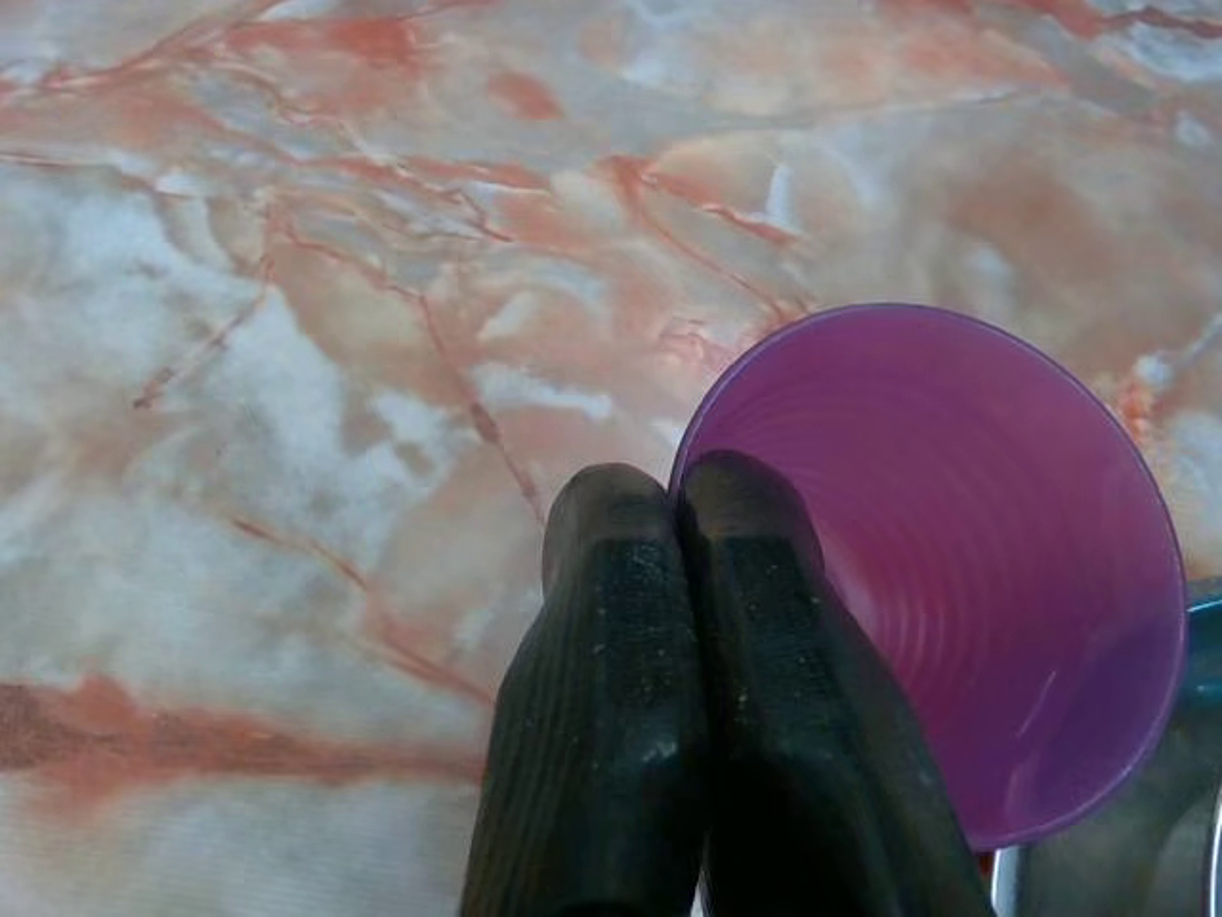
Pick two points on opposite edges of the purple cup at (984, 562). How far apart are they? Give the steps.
Actual size: about 7.4 cm
Edge pixels: (786, 329), (1146, 753)
Size in pixels = sqrt((1146 - 786)^2 + (753 - 329)^2) = 556 px
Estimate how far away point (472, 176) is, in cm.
24.0
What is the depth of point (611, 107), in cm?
26.6
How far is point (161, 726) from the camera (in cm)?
15.5
